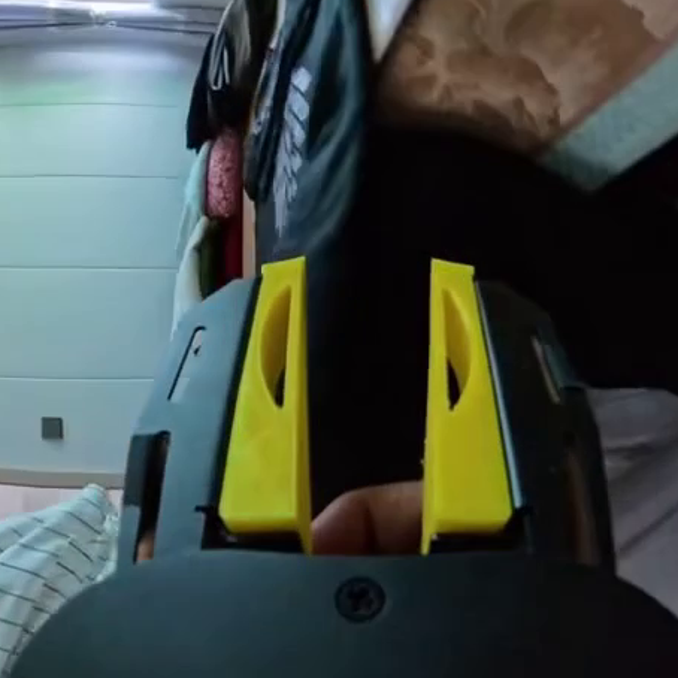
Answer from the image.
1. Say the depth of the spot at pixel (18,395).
1.69 m
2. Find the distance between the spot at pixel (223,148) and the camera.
1.25 m
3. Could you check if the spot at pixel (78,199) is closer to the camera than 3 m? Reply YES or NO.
YES
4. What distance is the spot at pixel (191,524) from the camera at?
0.06 m
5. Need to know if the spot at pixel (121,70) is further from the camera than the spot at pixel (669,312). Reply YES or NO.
YES
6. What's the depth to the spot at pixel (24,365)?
1.72 m
